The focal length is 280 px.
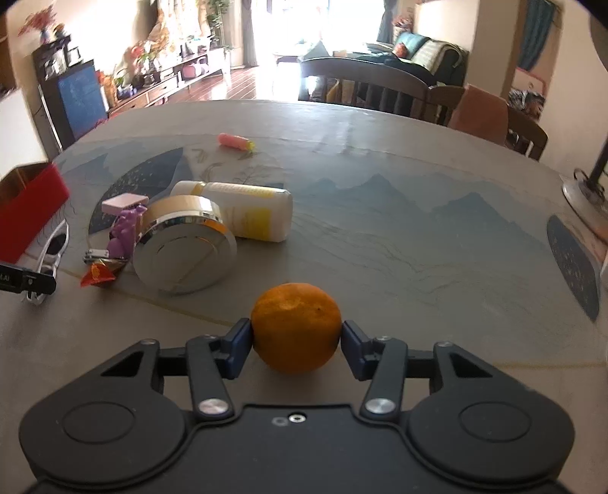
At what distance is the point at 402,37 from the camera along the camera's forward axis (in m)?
2.63

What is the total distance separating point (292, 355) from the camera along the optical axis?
4.99 inches

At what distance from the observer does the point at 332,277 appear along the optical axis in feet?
0.76

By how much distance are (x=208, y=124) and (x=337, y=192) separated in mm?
295

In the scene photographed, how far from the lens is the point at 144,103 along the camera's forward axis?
7.257 ft

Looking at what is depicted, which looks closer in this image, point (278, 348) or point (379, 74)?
point (278, 348)

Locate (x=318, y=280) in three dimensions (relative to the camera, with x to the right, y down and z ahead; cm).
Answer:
(1.8, 1.6, 22.9)

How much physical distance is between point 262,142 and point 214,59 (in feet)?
13.12

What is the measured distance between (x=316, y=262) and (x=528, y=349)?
21.2cm

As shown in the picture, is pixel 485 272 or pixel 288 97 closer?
pixel 485 272

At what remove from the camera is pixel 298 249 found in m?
0.25

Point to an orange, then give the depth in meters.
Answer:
(296, 326), 0.123 meters

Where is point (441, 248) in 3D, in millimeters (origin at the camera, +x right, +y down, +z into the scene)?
(143, -13, 254)

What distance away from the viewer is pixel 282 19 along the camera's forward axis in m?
3.27

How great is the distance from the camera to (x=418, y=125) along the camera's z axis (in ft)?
1.49

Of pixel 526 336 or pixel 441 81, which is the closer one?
pixel 526 336

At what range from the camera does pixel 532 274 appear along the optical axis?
0.758 ft

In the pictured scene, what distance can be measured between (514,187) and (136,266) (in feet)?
1.66
